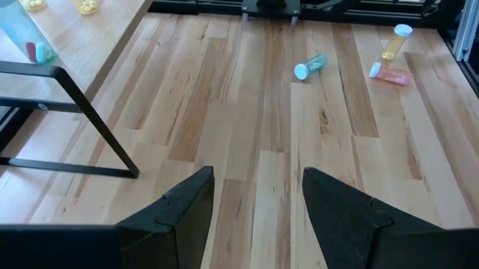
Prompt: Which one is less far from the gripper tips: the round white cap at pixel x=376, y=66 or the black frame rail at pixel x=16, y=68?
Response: The closer one is the black frame rail.

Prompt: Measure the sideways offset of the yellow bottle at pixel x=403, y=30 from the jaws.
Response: My estimate is 260 mm right.

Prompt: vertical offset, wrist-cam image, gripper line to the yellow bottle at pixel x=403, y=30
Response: Nudge it 86 mm up.

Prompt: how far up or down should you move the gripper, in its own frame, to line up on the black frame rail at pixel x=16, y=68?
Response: Go 42 mm up.

